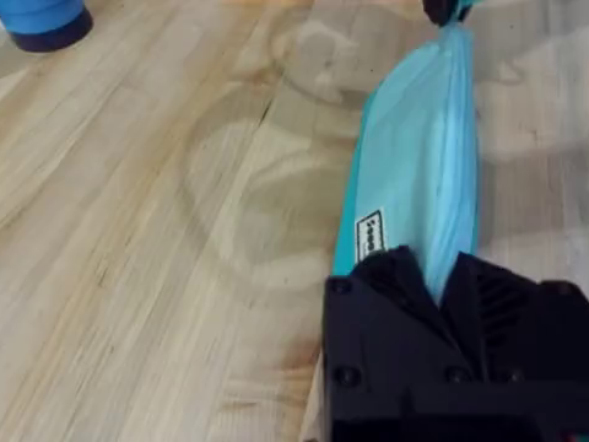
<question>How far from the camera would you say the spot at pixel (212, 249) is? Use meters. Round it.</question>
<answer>0.30m.</answer>
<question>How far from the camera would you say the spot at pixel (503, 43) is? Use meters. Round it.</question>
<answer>0.40m.</answer>
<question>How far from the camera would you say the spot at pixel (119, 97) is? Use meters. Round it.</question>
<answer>0.39m.</answer>
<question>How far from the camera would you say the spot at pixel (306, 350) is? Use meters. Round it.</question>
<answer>0.25m.</answer>
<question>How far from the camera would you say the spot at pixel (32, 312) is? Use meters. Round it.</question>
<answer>0.28m.</answer>
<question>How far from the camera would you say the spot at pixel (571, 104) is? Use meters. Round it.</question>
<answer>0.35m.</answer>
